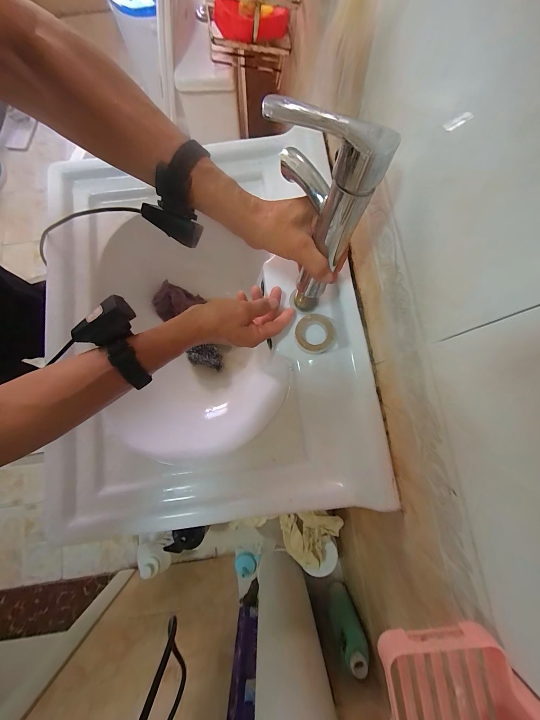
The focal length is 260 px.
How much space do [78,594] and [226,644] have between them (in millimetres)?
732

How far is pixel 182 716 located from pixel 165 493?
0.558 meters

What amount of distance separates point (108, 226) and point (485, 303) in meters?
0.540

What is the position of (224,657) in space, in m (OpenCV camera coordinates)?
(-0.114, 0.740, 0.642)

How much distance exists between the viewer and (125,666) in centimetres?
62.0

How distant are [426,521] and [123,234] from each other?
24.15 inches

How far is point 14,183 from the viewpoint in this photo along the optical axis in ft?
4.547

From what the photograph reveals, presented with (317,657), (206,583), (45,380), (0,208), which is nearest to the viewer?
(45,380)

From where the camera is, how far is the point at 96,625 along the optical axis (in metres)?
0.747

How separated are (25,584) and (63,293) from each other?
137.5 centimetres

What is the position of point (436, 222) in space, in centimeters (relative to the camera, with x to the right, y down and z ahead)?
(13.3, -11.0, 21.2)

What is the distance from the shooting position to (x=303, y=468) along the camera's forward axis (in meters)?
0.374

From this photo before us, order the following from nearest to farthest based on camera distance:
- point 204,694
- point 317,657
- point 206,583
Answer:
point 317,657 → point 204,694 → point 206,583

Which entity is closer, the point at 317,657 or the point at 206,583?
the point at 317,657

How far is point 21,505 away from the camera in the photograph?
3.332 ft

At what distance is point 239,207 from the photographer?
0.292 meters

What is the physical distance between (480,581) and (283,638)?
1.628 feet

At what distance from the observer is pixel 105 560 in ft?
3.515

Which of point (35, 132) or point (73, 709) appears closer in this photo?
point (73, 709)

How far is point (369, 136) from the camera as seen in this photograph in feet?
0.696

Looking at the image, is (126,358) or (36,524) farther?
(36,524)

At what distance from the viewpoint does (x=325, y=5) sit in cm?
38.8

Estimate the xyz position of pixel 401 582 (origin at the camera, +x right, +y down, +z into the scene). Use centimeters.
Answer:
(17.6, 30.1, 35.6)
